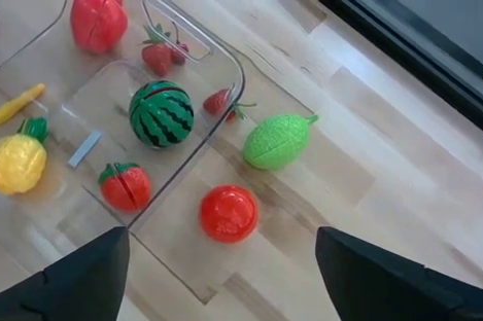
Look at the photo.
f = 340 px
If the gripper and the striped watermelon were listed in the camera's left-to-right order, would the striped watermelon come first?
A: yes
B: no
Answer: A
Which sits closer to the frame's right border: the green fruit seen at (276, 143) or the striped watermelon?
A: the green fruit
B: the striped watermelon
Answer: A
